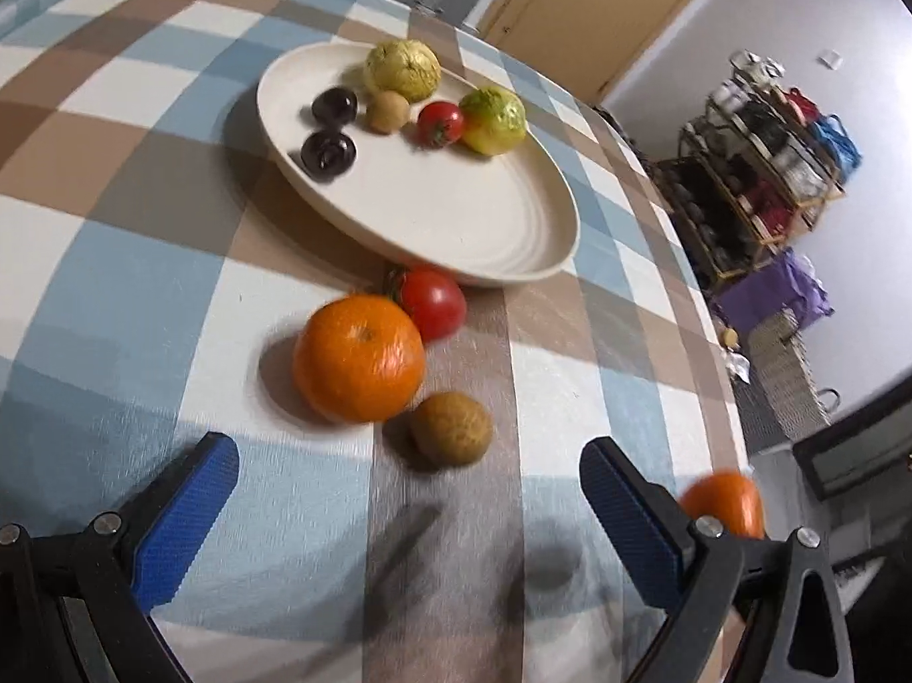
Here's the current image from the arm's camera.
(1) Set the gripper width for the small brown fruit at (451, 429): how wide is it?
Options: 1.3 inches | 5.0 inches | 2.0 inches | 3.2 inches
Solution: 1.3 inches
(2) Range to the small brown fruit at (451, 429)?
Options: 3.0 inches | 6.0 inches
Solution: 6.0 inches
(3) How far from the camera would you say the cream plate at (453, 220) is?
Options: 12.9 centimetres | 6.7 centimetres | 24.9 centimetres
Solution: 24.9 centimetres
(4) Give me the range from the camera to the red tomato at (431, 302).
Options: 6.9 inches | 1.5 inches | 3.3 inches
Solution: 6.9 inches
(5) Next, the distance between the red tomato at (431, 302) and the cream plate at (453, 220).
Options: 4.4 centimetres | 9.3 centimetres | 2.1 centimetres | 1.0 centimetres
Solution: 9.3 centimetres
